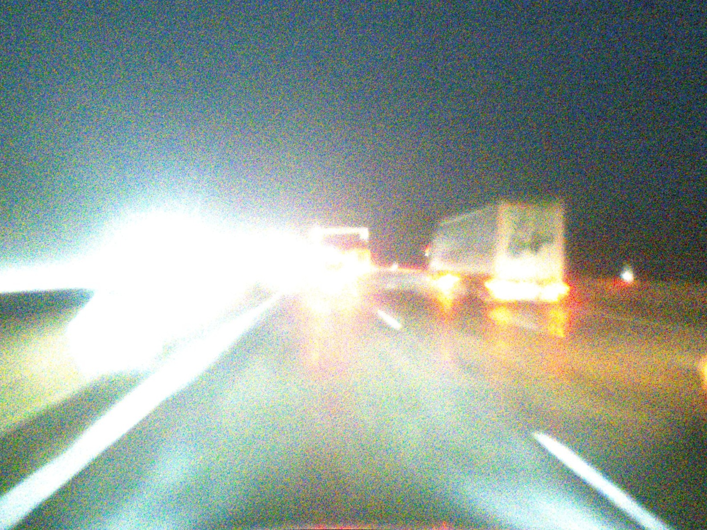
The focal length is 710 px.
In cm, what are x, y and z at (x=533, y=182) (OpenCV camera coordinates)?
(663, -289, 2647)

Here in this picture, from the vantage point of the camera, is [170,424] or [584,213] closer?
[170,424]

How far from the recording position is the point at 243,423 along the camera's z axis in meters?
6.89

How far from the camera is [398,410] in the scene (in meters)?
7.71

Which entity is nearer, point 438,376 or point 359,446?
point 359,446

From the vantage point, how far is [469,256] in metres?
26.9

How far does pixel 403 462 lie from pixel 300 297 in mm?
25359

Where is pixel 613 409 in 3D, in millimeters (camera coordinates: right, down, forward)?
(2870, 1521, 7979)

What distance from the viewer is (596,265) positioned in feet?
87.0

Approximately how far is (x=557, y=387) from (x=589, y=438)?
281cm

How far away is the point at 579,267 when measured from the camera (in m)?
26.8

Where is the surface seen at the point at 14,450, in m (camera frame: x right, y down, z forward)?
(-2.90, 1.52, 6.04)

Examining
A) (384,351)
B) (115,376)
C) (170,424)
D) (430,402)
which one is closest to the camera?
(170,424)

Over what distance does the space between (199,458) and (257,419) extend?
48.3 inches

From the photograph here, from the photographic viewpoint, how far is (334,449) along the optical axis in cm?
612

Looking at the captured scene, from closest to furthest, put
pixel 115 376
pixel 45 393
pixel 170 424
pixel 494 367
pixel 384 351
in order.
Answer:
pixel 170 424, pixel 45 393, pixel 115 376, pixel 494 367, pixel 384 351

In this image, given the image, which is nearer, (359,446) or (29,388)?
(359,446)

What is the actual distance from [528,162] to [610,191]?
3117 mm

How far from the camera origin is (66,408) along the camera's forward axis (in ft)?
25.0

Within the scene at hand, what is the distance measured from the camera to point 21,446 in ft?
19.8

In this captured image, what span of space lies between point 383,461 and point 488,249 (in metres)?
21.7

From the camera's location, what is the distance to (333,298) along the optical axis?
30.9 metres

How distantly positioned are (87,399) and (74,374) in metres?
0.42
